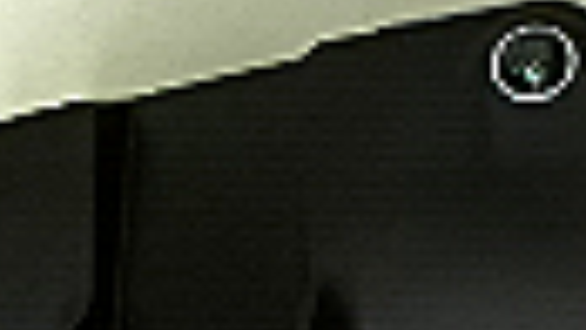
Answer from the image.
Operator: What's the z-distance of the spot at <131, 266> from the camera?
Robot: About 0.527 metres.
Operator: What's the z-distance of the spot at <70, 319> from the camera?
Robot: About 0.493 metres.
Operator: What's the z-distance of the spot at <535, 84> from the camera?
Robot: About 0.414 metres.
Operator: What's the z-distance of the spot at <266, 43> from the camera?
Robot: About 0.817 metres.
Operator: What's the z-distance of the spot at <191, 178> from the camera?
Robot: About 0.537 metres.
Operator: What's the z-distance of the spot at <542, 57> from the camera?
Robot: About 0.415 metres.
